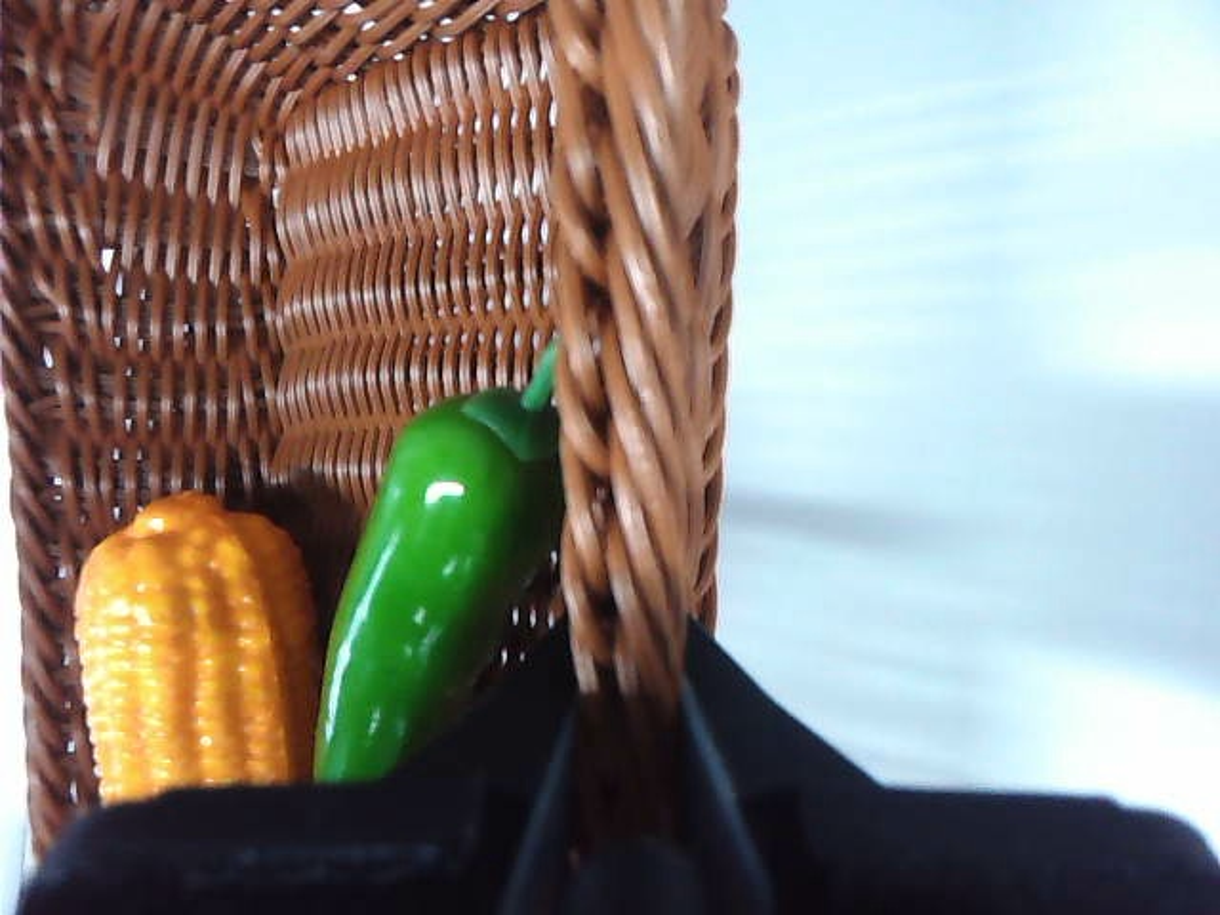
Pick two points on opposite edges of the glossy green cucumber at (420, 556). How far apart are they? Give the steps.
Actual span ≈ 2.9 cm
Edges: (363, 536), (526, 594)
Apparent span = √((526 - 363)² + (594 - 536)²) = 173 px
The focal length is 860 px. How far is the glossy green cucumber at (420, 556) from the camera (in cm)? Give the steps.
Distance = focal length · actual span / apparent span = 860 · 2.9 / 173 = 14.4 cm
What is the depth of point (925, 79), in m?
0.262
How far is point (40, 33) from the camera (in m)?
0.208
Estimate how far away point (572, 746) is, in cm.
10.0
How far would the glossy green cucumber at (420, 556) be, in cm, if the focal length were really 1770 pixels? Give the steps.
Distance = focal length · actual span / apparent span = 1770 · 2.9 / 173 = 29.7 cm
